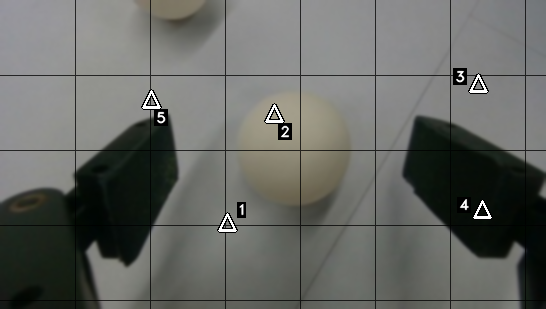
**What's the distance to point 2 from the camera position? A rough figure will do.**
9 centimeters.

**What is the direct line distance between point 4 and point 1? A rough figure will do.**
8 centimeters.

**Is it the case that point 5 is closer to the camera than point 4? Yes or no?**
No.

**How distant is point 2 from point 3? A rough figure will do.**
11 centimeters.

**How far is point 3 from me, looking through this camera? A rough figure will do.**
14 centimeters.

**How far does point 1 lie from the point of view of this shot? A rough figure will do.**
11 centimeters.

